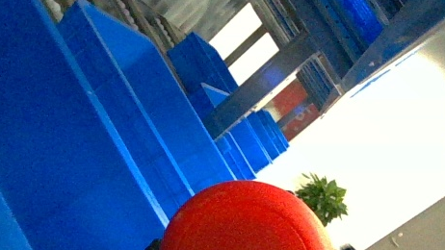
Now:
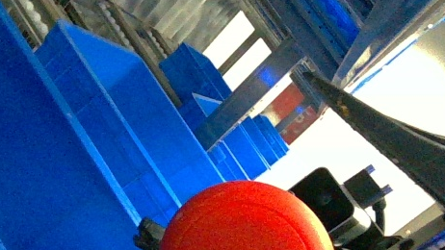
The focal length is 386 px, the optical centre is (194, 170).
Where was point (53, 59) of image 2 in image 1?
[71, 36]
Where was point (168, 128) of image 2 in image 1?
[176, 115]
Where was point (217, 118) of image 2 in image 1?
[224, 110]
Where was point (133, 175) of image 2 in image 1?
[145, 158]
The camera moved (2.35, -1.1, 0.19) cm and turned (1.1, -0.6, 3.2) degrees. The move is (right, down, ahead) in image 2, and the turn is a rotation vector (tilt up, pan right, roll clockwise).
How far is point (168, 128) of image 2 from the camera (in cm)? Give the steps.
In image 1: (176, 115)
Lens distortion: small
Corrected for the turn = (176, 115) rotated by (-1.1, 0.6, -3.2) degrees = (177, 124)
Disparity in x = 177 - 168 = 9 px, too small to triangulate
Depth ≈ 91.0 cm
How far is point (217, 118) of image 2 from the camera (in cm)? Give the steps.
In image 1: (224, 110)
Lens distortion: small
Corrected for the turn = (224, 110) rotated by (-1.1, 0.6, -3.2) degrees = (225, 116)
Disparity in x = 225 - 217 = 8 px, too small to triangulate
Depth ≈ 102.2 cm
